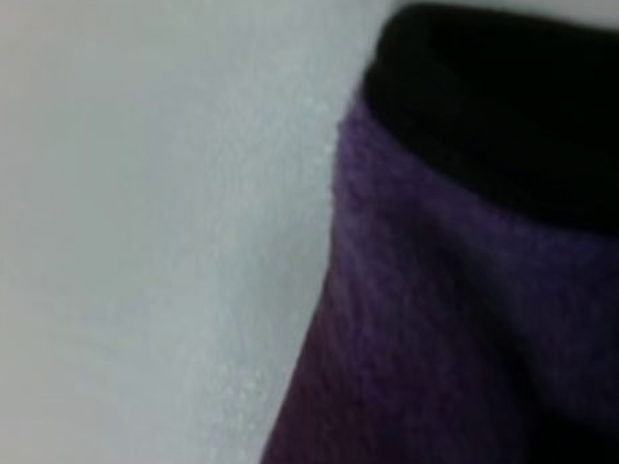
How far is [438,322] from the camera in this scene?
12.8 centimetres

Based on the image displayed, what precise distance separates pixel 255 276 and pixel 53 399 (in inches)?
1.57

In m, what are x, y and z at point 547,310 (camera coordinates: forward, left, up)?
(0.127, -0.036, -0.012)

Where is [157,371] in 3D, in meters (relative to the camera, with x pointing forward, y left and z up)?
(0.129, 0.024, -0.022)

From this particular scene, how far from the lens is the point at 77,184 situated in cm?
11.9

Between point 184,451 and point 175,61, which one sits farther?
point 184,451

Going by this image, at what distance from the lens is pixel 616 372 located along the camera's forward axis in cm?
12.6

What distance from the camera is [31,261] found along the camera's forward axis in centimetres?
12.4

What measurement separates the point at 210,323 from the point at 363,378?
2.6 cm

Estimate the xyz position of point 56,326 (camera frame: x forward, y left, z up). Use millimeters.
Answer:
(127, 39, -15)

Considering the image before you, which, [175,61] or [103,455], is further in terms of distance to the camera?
[103,455]

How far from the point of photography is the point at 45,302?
126mm

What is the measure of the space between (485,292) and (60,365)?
0.068 metres

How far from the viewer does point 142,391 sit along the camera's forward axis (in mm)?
130

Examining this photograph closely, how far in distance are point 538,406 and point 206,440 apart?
54 millimetres

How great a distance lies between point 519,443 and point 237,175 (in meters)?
0.060

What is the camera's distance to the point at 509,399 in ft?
0.423

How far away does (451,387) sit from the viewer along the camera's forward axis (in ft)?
0.422

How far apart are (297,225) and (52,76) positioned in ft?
0.132

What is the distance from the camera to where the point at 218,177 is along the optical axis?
118 mm
